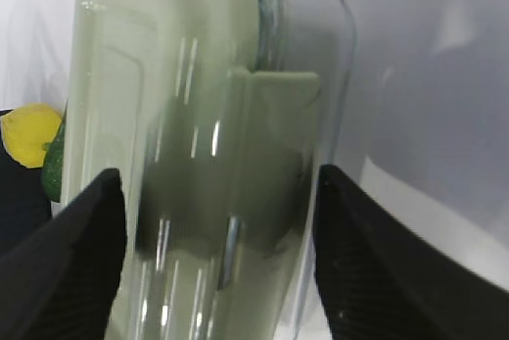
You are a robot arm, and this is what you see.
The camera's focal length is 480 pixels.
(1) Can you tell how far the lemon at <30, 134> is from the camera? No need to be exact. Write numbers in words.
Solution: Thirty-seven centimetres.
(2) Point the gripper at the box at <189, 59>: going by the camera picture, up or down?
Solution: Up.
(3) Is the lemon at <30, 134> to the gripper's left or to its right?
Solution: Left.
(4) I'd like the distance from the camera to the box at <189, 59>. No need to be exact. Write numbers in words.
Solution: Ten centimetres.
